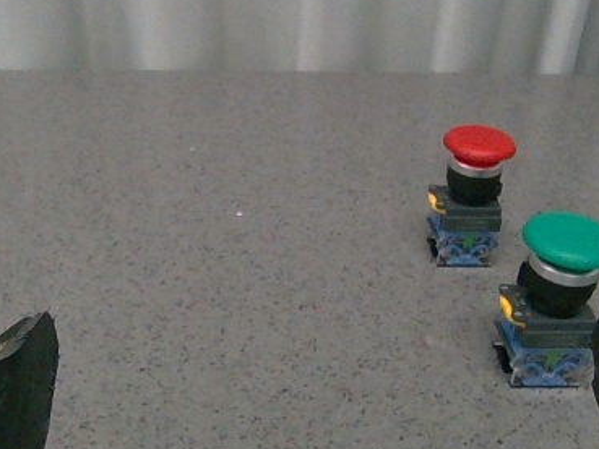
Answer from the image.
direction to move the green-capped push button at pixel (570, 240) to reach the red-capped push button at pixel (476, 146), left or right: left
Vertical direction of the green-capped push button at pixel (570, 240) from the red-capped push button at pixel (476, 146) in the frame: down
